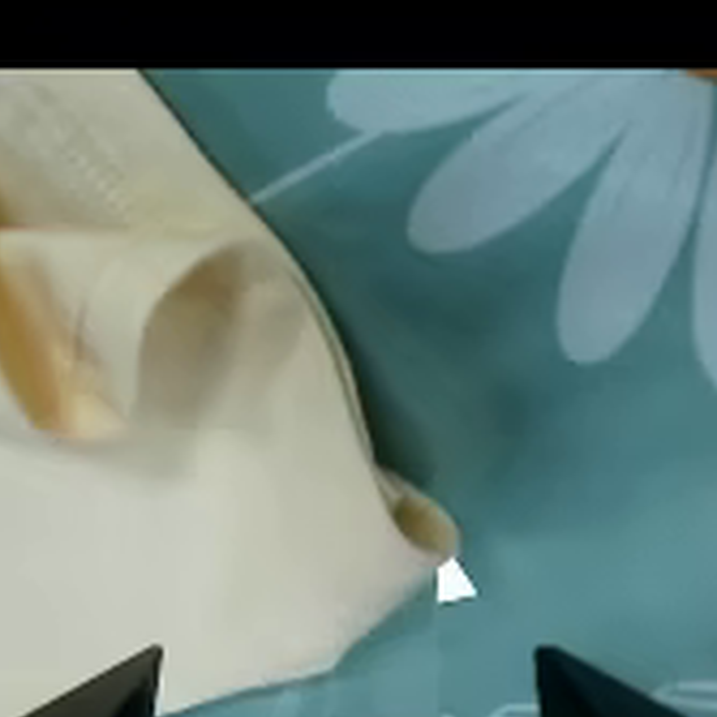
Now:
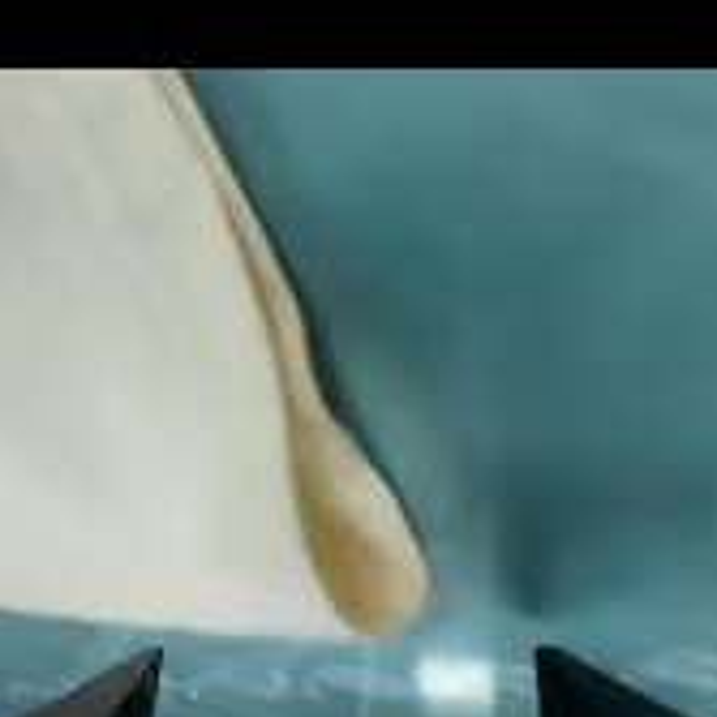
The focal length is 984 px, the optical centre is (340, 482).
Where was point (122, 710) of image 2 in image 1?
on the gripper
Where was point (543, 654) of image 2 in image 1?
on the gripper
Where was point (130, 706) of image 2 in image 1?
on the gripper
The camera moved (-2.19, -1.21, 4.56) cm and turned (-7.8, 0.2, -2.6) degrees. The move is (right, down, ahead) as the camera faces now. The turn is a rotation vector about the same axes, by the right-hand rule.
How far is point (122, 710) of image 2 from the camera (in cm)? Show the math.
In image 1: it moves with the camera, so can't triangulate
Depth by eye ≈ 16.7 cm
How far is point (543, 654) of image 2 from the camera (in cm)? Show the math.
In image 1: it moves with the camera, so can't triangulate
Depth by eye ≈ 18.9 cm
